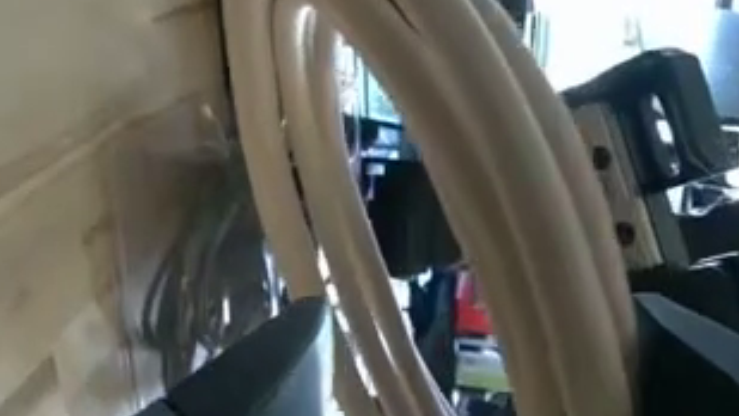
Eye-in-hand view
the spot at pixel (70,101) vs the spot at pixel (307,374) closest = spot at pixel (307,374)
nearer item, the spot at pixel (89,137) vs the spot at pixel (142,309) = spot at pixel (89,137)
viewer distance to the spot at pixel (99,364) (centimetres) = 43.0
